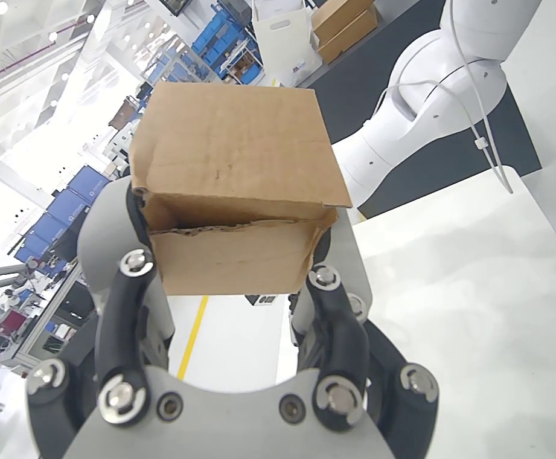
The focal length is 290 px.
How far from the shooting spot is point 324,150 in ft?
0.388

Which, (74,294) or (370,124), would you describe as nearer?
(370,124)

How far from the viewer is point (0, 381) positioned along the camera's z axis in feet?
16.386

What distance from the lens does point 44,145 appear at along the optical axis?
237.36 inches

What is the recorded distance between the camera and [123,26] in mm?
6322

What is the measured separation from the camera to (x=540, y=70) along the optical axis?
63.36 inches

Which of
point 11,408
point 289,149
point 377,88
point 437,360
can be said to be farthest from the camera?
point 11,408

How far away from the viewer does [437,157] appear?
1268mm

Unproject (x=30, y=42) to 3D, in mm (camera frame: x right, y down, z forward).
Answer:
(-5579, -4243, 5232)

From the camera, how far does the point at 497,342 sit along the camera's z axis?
1.631 ft

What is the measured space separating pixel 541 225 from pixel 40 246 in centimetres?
679.8

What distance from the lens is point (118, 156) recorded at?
4182 mm

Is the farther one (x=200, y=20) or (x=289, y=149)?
(x=200, y=20)

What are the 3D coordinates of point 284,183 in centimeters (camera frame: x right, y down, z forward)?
(0.2, -1.6, 10.2)

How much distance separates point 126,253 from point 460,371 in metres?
0.583

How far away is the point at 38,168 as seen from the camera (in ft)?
18.994

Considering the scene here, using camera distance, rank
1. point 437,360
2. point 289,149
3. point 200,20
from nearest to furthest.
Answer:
1. point 289,149
2. point 437,360
3. point 200,20

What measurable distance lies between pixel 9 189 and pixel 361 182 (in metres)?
7.881

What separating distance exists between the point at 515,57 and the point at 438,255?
1946mm

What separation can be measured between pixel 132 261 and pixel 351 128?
1.257 metres

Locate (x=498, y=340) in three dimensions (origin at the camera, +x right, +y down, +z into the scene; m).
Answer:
(0.343, 0.173, 0.496)

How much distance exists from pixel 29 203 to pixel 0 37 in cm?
358.1

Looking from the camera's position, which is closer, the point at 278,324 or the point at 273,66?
the point at 273,66
